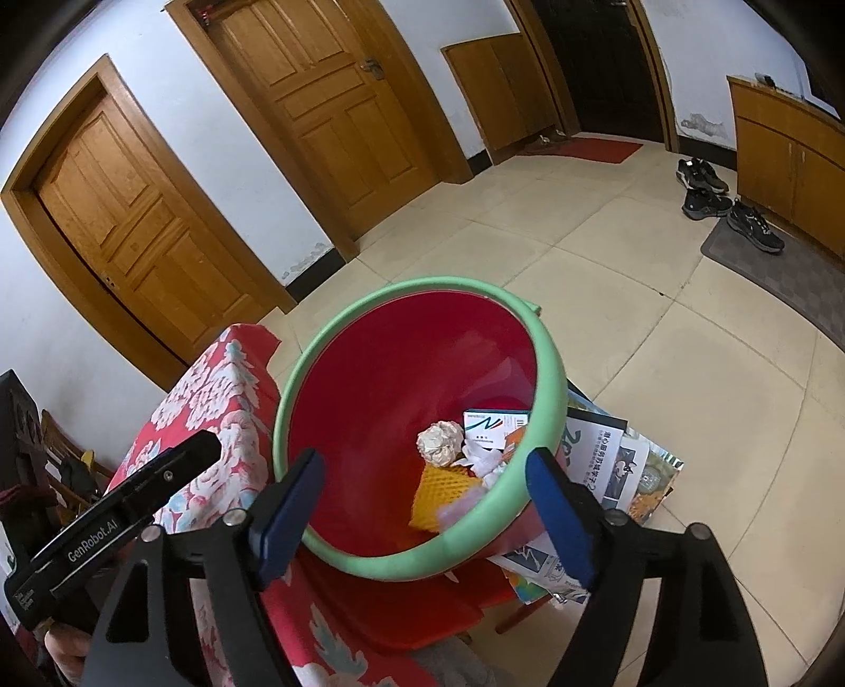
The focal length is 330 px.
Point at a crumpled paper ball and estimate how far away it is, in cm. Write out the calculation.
Location: (438, 443)
Edge pixels: (422, 457), (462, 429)
Span in pixels = sqrt((462 - 422)^2 + (457 - 429)^2) = 49 px
Real span: about 6.3 cm
Distance from the camera = focal length * real span / span in pixels = 330 * 6.3 / 49 = 42.4 cm
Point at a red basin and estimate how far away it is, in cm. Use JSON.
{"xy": [369, 380], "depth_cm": 34.8}
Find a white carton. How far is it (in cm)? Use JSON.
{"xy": [494, 422], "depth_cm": 40.8}
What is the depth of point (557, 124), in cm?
174.0
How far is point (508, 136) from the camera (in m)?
1.71
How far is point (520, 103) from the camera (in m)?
1.57
